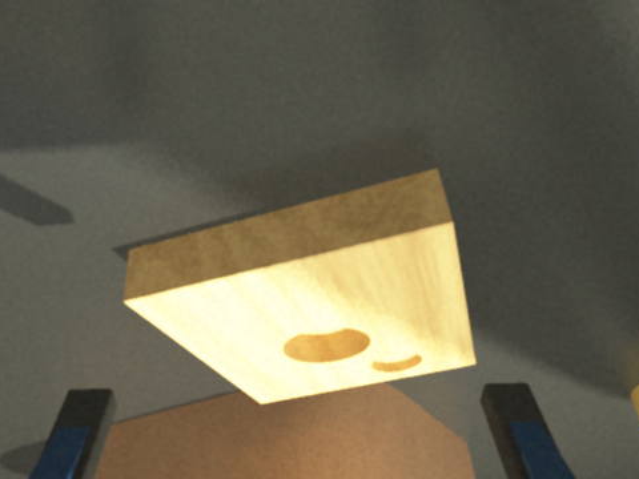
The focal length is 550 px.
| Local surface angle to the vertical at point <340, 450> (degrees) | 0 |
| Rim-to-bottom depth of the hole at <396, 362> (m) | 0.004 |
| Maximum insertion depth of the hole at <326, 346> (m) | 0.012 |
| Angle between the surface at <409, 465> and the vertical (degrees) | 0 |
